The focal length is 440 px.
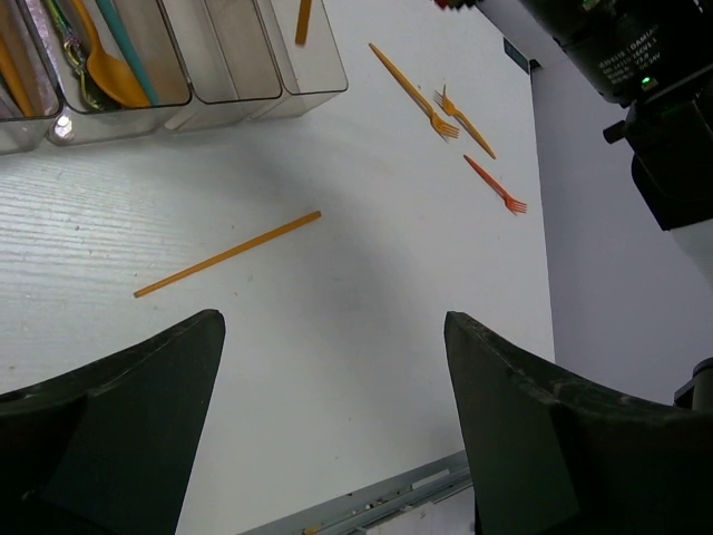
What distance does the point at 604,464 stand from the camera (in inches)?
2.21

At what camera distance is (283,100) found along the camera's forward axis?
0.352 m

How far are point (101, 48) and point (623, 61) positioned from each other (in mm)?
324

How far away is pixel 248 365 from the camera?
363mm

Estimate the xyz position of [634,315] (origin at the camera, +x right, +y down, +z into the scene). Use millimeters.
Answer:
(518, 80, 784)

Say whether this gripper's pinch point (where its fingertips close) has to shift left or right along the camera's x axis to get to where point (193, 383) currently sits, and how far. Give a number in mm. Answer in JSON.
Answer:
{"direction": "left", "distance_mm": 38}

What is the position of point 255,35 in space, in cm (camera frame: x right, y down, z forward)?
(-7.2, -18.5, 33.9)

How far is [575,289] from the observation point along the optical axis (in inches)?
33.73

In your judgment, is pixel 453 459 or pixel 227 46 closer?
pixel 227 46

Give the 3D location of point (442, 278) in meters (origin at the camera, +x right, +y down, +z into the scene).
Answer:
(0.124, 0.008, 0.574)

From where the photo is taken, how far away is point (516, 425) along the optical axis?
0.086m

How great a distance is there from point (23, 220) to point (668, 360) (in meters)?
0.910

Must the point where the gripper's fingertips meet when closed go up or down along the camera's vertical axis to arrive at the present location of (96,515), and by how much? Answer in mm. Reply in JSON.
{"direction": "down", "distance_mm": 28}

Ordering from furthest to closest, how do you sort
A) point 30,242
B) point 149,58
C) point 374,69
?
1. point 374,69
2. point 149,58
3. point 30,242

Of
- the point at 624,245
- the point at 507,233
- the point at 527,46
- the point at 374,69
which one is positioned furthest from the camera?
the point at 527,46

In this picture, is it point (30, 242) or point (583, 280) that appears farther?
point (583, 280)

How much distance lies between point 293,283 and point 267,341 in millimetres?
59

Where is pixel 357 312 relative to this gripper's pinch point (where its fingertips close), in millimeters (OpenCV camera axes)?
(15, 26, 308)

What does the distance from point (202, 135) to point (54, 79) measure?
129mm

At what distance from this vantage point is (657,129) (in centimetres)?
23.1

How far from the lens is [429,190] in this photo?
0.574 m

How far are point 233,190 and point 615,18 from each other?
283 mm

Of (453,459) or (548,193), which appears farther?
(548,193)

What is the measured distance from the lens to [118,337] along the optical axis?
0.296 metres

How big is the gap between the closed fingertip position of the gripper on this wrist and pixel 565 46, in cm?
20.8

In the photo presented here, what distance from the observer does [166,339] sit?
113mm

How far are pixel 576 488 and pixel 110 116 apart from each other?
28.8cm
